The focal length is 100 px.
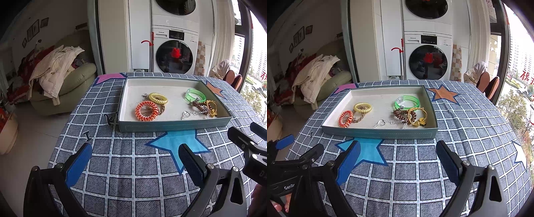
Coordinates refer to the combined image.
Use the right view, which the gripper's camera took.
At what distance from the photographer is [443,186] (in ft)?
0.429

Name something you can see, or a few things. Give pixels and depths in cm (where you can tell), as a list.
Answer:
- brown spiral tie [400, 114]
- yellow spiral hair tie [363, 107]
- silver chain [392, 122]
- gold bracelet [418, 117]
- green bangle [407, 101]
- grey-green tray [379, 134]: 21.2 cm

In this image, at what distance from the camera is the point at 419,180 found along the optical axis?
14.7 cm

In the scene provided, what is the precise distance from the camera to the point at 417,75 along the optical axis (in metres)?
1.239

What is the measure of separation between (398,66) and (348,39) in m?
0.731

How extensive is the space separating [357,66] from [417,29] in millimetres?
833

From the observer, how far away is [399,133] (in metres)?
0.205

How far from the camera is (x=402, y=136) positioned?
0.693 ft

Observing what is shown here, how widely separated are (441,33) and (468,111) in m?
1.132

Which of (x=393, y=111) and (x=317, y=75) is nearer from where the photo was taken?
(x=393, y=111)

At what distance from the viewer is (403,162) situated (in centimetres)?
17.7

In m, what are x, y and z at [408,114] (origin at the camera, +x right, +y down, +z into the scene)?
(0.026, 0.001, 0.248)

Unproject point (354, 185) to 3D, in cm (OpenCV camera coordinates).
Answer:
(-7.7, 12.9, 14.0)

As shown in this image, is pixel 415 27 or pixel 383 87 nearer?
pixel 383 87

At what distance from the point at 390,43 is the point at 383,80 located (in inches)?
19.36

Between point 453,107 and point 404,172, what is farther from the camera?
point 453,107

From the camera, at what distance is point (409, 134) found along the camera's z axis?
0.674 feet

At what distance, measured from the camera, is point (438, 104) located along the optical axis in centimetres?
31.6
